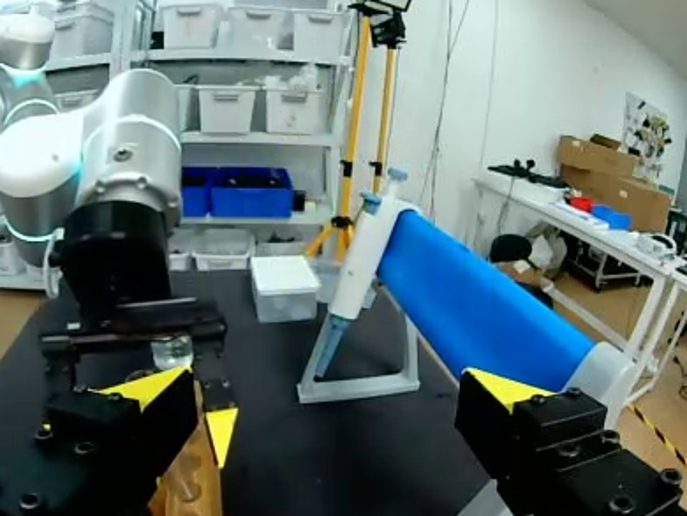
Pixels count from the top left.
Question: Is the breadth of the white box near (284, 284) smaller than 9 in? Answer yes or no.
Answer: yes

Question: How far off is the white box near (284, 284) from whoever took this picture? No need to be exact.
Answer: I'd estimate 61 cm.

